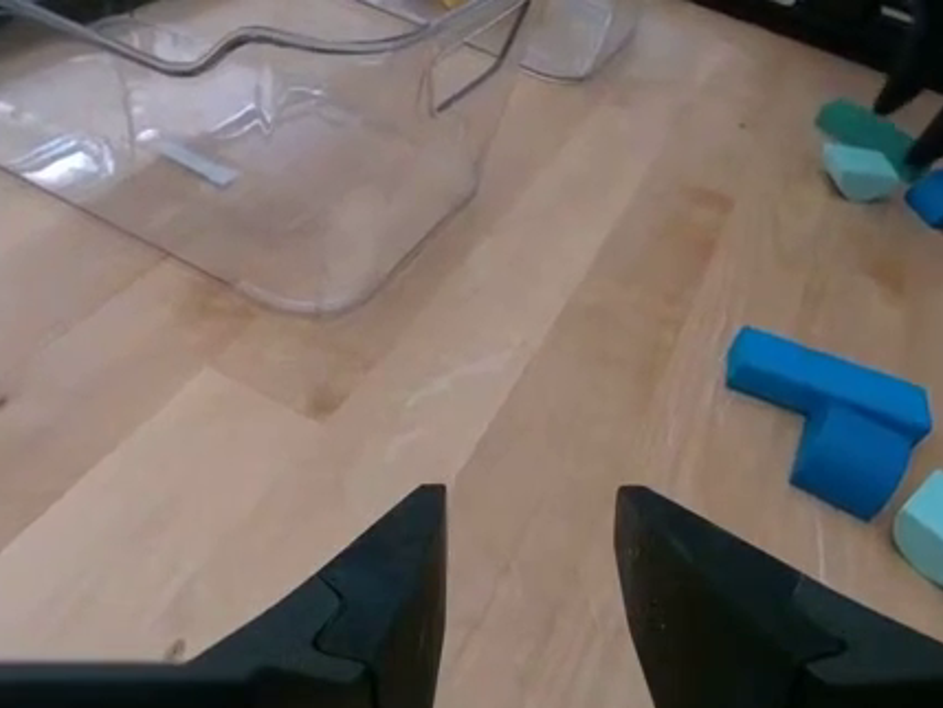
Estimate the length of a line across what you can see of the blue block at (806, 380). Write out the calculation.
True size ~ 7.8 cm
Edge pixels: (728, 354), (930, 421)
Size in the image = sqrt((930 - 728)**2 + (421 - 354)**2) = 213 px
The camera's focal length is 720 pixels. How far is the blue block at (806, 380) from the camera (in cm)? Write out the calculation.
Depth = focal length * true size / size in the image = 720 * 7.8 / 213 = 26.4 cm
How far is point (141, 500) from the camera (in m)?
0.21
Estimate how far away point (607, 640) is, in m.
0.20
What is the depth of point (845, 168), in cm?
39.1
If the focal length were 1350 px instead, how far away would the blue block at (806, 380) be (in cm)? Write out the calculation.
Depth = focal length * true size / size in the image = 1350 * 7.8 / 213 = 49.4 cm
